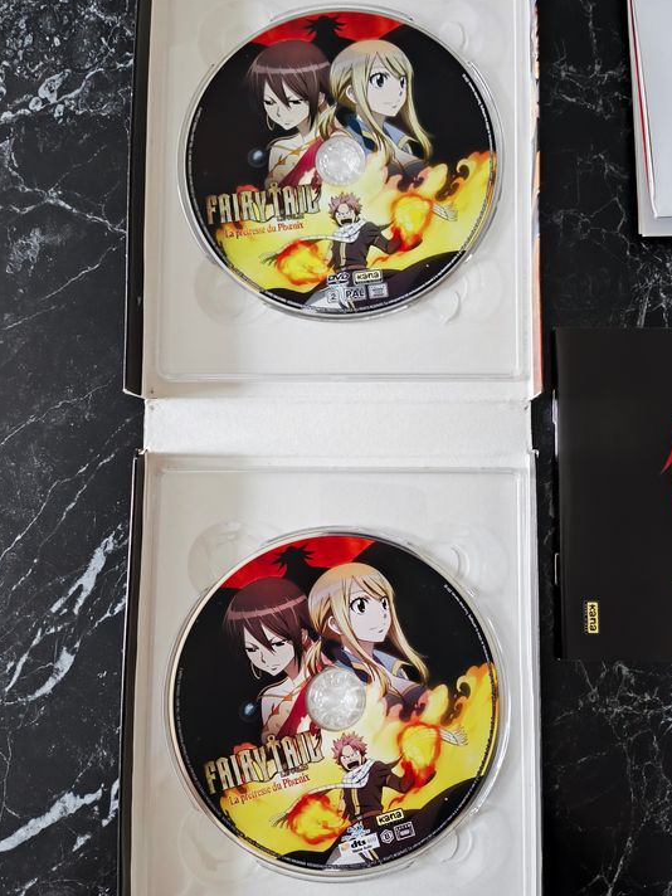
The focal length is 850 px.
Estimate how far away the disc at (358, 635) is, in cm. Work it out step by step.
Edges: (335, 532), (335, 873)
True span ≈ 12.3 cm
Apparent span = 873 - 532 = 341 px
Depth = focal length × true span / apparent span = 850 × 12.3 / 341 = 30.7 cm
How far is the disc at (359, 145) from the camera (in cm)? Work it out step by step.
Edges: (185, 163), (496, 163)
True span ≈ 11.8 cm
Apparent span = 496 - 185 = 311 px
Depth = focal length × true span / apparent span = 850 × 11.8 / 311 = 32.3 cm
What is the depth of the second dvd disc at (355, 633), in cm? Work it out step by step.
Edges: (340, 532), (340, 874)
True span ≈ 12.4 cm
Apparent span = 874 - 532 = 342 px
Depth = focal length × true span / apparent span = 850 × 12.4 / 342 = 30.8 cm
